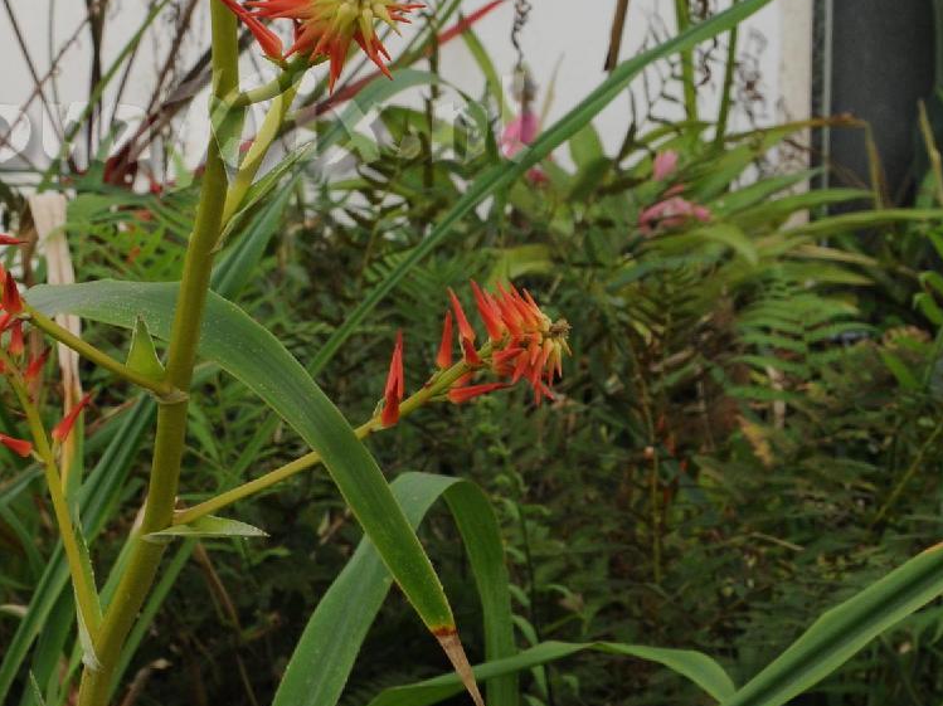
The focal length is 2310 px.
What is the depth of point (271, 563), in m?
2.227
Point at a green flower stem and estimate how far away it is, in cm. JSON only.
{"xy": [183, 350], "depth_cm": 124.9}
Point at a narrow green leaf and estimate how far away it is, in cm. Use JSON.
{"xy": [288, 405], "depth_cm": 122.0}
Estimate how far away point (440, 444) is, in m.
2.213
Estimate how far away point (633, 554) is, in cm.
211.8
